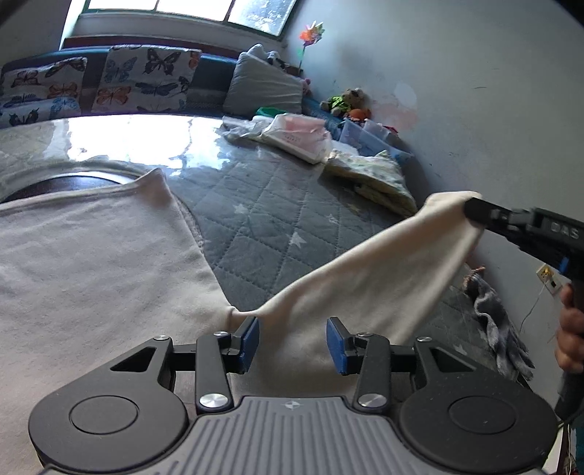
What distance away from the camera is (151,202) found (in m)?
0.248

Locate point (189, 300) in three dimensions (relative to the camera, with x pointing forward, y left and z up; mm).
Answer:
(187, 77, -31)

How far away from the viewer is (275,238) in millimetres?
284

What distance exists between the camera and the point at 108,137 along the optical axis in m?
0.315

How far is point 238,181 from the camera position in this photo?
1.139 feet

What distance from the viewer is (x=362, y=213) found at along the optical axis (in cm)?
41.6

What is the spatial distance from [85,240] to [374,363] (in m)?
0.236

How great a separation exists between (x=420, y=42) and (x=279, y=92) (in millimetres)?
1077

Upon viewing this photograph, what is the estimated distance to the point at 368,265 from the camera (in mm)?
196

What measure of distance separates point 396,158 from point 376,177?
1.103 metres

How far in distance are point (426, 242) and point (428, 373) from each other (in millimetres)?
150

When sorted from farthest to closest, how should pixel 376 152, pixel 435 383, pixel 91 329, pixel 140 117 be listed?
pixel 376 152 → pixel 140 117 → pixel 91 329 → pixel 435 383

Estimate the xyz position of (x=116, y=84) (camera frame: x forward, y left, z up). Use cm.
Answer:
(107.5, 102.8, 100.3)

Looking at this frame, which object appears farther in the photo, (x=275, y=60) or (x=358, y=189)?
(x=275, y=60)

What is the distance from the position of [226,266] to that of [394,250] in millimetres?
140

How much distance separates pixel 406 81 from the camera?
1.399 meters

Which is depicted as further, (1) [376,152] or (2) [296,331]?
(1) [376,152]

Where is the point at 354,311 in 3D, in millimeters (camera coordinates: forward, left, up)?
(187, -43, -38)

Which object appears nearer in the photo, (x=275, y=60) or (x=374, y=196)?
(x=374, y=196)

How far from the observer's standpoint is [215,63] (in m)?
1.435

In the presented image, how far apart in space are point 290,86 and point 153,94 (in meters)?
1.000

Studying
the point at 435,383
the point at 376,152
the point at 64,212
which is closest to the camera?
the point at 435,383

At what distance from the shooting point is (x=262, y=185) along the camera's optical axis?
0.361 meters
